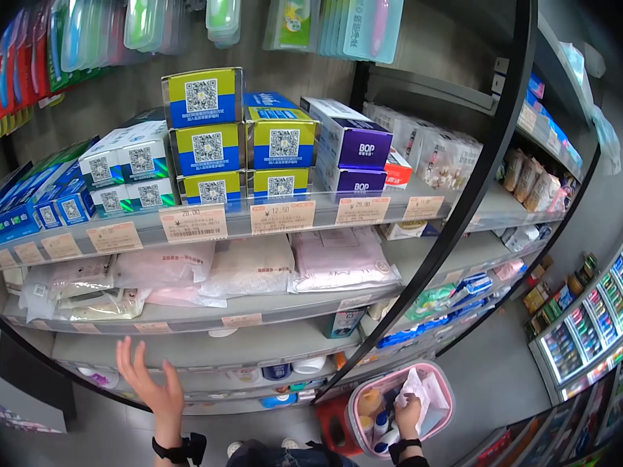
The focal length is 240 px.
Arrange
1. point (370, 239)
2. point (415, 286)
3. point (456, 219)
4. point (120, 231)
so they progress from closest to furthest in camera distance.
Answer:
point (120, 231)
point (456, 219)
point (415, 286)
point (370, 239)

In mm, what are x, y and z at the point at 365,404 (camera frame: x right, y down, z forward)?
(182, 548, 617)

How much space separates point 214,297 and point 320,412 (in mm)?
1140

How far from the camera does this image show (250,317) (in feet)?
1.011

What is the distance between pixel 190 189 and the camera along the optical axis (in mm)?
171

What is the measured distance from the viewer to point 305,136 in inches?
6.69

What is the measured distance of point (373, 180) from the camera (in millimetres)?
218

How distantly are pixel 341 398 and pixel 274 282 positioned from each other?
112.1 cm

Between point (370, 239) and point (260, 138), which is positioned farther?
point (370, 239)

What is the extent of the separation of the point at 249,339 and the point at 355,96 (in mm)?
594

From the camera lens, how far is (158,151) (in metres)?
0.152

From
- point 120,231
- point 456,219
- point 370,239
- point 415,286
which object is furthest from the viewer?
point 370,239

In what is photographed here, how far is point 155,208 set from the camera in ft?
0.601

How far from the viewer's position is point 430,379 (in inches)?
27.86

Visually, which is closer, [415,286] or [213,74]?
[213,74]

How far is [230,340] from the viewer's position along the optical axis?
0.507 m

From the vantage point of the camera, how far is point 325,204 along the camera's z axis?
0.229 metres

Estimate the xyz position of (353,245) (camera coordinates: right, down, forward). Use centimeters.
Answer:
(7.5, 2.0, 41.8)

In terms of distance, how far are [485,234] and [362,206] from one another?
54.0 cm

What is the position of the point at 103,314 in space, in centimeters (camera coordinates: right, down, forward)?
(-32.1, 12.2, 24.8)

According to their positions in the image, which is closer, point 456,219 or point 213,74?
point 213,74

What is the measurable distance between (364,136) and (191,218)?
16.0 cm

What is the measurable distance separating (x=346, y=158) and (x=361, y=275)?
0.712 ft
